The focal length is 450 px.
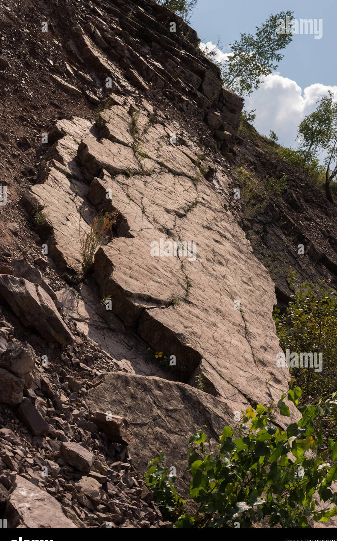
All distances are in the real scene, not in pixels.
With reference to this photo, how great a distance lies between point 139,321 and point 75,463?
6.77 ft

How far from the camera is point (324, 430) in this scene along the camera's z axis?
21.0 feet

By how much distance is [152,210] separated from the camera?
21.9 ft

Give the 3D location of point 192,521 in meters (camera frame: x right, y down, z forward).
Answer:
(0.16, 1.65, 2.94)

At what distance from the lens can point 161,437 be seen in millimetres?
3648

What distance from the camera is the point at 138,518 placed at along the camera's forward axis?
2.87 meters

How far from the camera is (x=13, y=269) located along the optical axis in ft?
13.1

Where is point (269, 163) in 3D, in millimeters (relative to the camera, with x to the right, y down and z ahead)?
(3548, -3768, 15720)

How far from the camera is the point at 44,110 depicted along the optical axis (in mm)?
6966

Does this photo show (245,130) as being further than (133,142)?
Yes

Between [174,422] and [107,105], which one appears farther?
[107,105]

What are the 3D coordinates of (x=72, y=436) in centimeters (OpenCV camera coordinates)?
(-67, 116, 314)

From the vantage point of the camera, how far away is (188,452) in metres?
2.95

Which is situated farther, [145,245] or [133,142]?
[133,142]

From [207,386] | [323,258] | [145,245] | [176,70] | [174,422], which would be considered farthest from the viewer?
[323,258]

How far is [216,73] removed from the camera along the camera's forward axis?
41.1 ft

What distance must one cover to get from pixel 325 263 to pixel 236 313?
8568 mm

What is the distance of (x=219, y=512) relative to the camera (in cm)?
273

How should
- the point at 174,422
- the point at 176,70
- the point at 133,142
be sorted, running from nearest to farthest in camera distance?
the point at 174,422 < the point at 133,142 < the point at 176,70

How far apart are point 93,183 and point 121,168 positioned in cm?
90

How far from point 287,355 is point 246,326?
128cm

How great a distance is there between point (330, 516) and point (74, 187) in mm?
4698

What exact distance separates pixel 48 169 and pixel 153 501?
4.22 m
